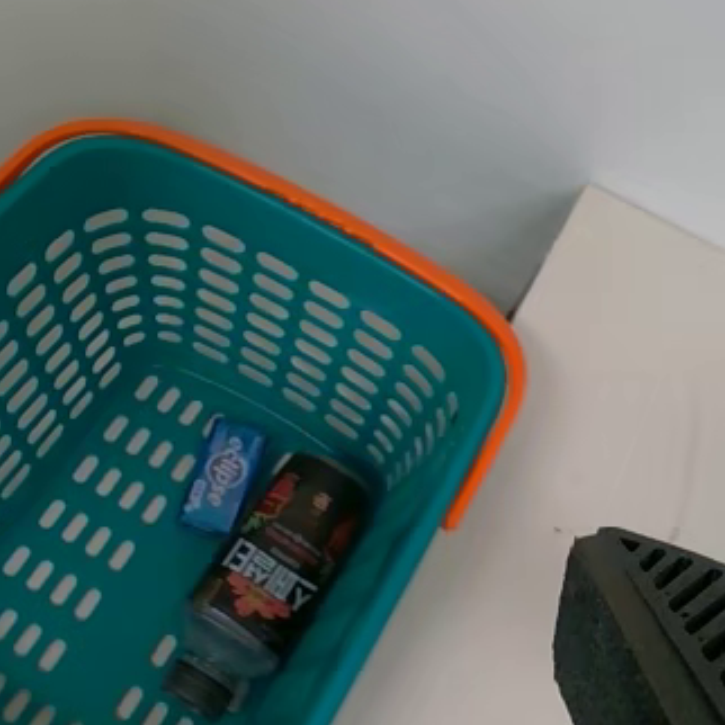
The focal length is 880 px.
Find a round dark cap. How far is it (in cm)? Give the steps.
Position in the image: (190, 683)
Edge pixels: (172, 671), (226, 707)
Size in pixels = √((226 − 172)² + (707 − 671)²) = 65 px
Actual size ≈ 3.7 cm
Distance = focal length × actual size ÷ size in pixels = 880 × 3.7 ÷ 65 = 50.1 cm
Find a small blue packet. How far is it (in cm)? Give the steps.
Position in the image: (228, 458)
Edge pixels: (205, 530), (240, 423)
Size in pixels = √((240 − 205)² + (530 − 423)²) = 113 px
Actual size ≈ 7.5 cm
Distance = focal length × actual size ÷ size in pixels = 880 × 7.5 ÷ 113 = 58.4 cm
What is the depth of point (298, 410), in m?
0.590
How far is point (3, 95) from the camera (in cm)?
55.3
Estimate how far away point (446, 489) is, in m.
0.383
